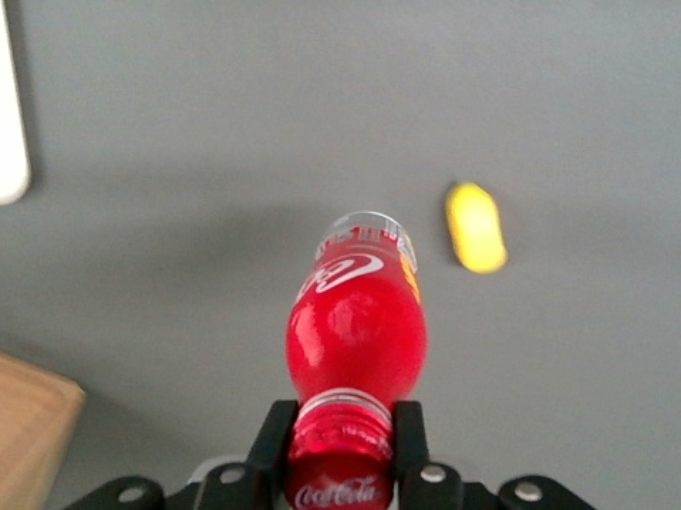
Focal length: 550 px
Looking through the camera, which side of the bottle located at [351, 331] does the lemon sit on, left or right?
right
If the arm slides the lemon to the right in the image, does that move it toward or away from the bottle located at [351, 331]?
away from
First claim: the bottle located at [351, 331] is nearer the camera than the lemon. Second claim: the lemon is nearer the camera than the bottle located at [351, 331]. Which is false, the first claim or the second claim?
the second claim
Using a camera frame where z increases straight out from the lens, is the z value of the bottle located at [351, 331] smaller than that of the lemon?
yes
